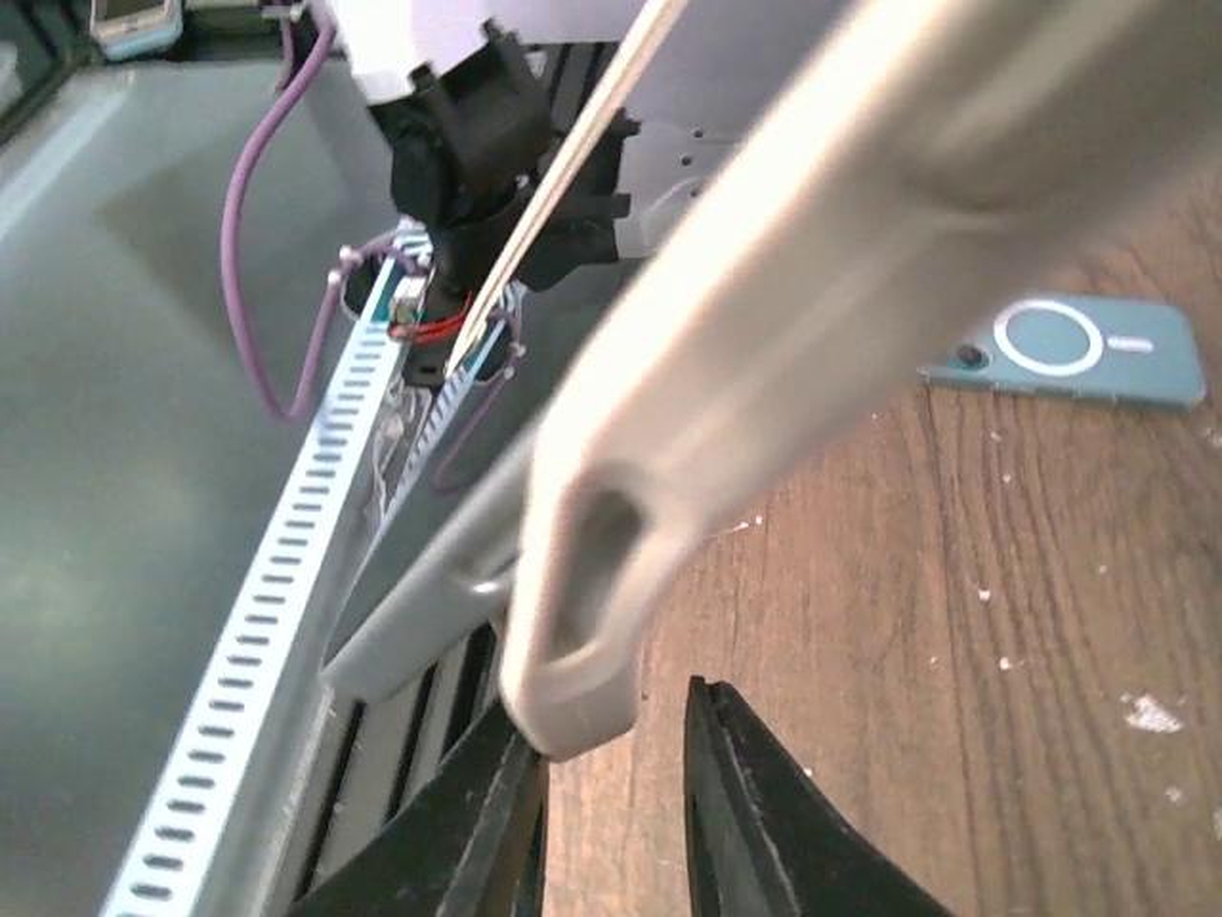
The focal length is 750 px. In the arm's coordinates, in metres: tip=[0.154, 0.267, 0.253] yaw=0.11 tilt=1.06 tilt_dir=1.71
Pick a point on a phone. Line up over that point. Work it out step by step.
Phone: pixel (1096, 348)
Spot straight below the gripper: (619, 727)
Error right in the image ~ 0.251 m
Error up in the image ~ 0.261 m
Image right, in the arm's axes = (cos(yaw), sin(yaw)) = (cos(0.11), sin(0.11)) = (0.994, 0.110)
Image up, in the arm's axes = (-sin(yaw), cos(yaw)) = (-0.110, 0.994)
Move = error right * image right + error up * image up = 0.251 * (0.994, 0.110) + 0.261 * (-0.110, 0.994) = (0.221, 0.287) m
New position = tip + move = (0.154, 0.267) + (0.221, 0.287) = (0.375, 0.554) m
Length of the move = sqrt(0.221**2 + 0.287**2) = 0.362 m
Already lined up (within 0.02 m)? 0.362 >= 0.02, so no
